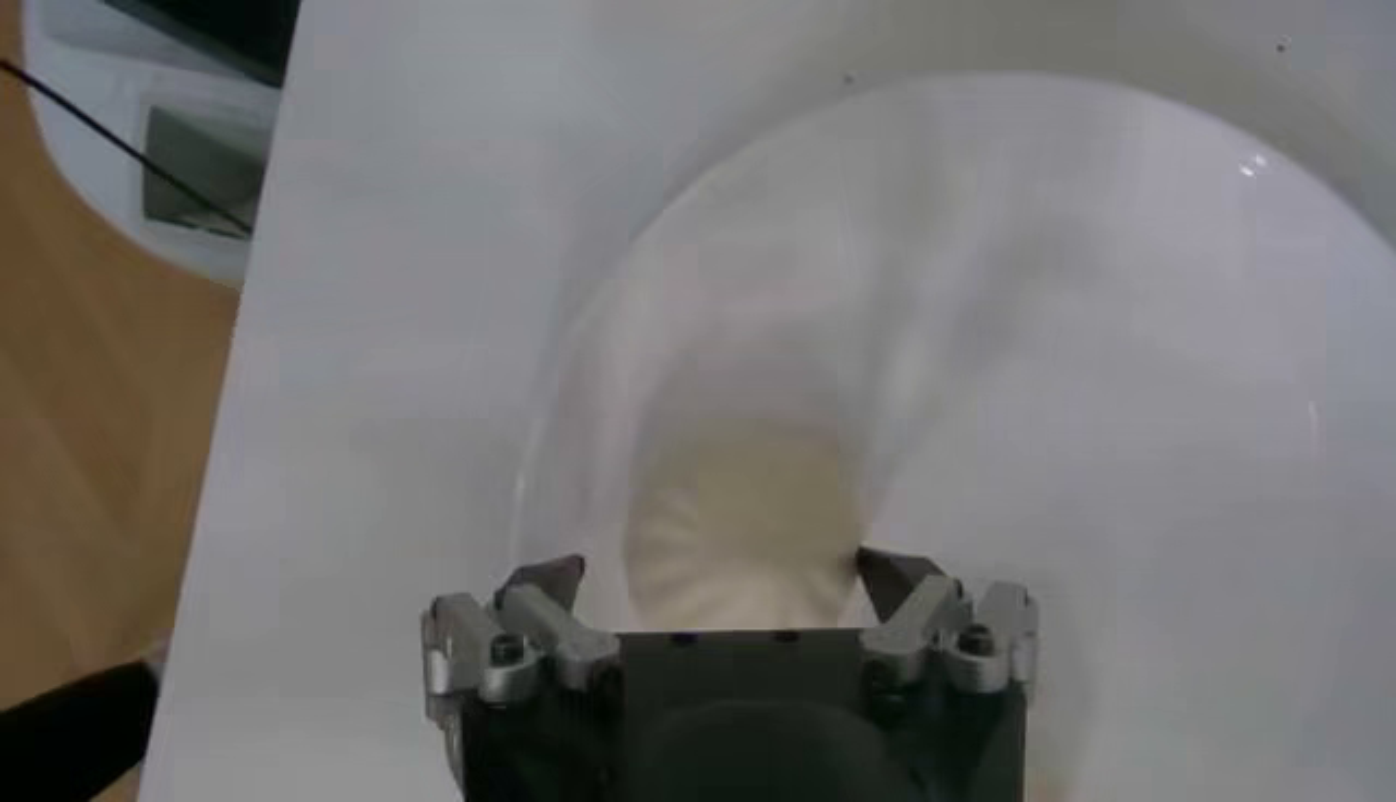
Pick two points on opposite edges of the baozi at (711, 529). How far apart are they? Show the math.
Physical span ≈ 8.1 cm
Edges: (627, 529), (860, 529)
Span in the image = 860 − 627 = 233 px
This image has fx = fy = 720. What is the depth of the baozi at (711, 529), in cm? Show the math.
Depth = focal length × physical span ÷ span in the image = 720 × 8.1 ÷ 233 = 25.0 cm
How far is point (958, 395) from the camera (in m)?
0.25
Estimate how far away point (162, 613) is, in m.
1.03
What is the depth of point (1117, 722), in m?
0.25
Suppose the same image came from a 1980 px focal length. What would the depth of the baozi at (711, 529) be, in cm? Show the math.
Depth = focal length × physical span ÷ span in the image = 1980 × 8.1 ÷ 233 = 68.8 cm
